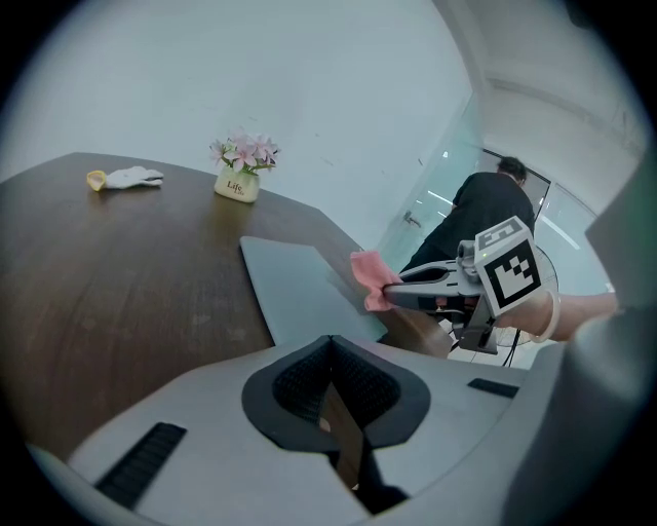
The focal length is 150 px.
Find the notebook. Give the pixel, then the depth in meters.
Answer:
(301, 290), 0.207 meters

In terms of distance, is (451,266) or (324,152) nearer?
(451,266)

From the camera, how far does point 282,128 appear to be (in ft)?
1.710

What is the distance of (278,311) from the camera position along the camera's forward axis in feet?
0.523

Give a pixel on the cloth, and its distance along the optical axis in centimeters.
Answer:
(371, 279), 21.9 centimeters

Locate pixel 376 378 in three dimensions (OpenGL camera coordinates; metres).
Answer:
(0.022, -0.056, -0.064)

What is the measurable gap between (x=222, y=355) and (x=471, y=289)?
24.5 centimetres

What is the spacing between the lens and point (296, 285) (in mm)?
210

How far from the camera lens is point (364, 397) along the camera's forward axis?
0.068 meters

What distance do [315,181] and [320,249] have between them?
0.533m

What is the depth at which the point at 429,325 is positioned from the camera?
0.343 meters

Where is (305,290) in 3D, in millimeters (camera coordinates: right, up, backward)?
(-36, -38, -211)

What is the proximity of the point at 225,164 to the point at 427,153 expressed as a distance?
1405mm

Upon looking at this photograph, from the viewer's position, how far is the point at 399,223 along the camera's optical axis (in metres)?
1.206

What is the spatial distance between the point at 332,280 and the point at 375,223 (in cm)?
101.4

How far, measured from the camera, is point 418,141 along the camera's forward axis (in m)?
0.884

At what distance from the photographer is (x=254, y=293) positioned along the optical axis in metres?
0.175

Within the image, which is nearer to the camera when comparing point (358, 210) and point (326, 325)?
point (326, 325)

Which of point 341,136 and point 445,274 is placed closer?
point 445,274
